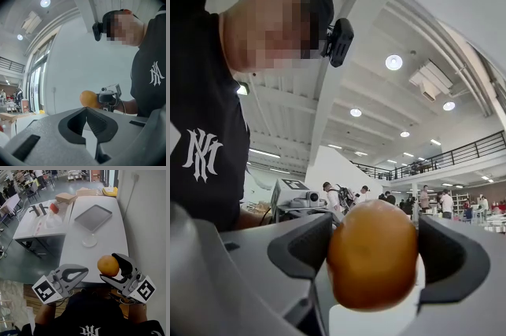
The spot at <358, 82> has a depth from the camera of four hundred seven centimetres.
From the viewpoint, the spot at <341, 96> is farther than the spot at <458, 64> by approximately three hundred forty-two centimetres.
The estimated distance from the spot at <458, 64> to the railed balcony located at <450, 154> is four hundred one centimetres.
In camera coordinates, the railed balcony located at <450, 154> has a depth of three hundred ninety-three centimetres.
